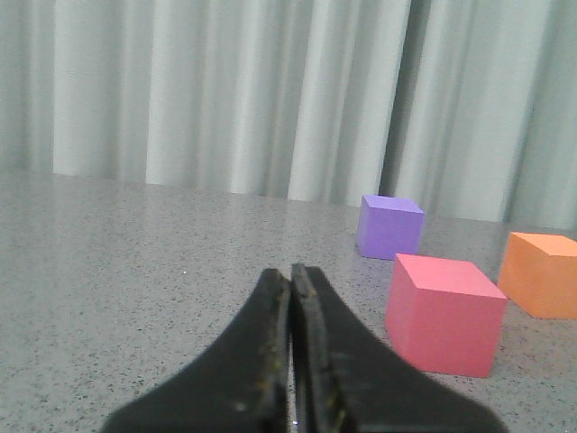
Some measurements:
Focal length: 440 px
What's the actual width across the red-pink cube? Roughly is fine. ~0.08m
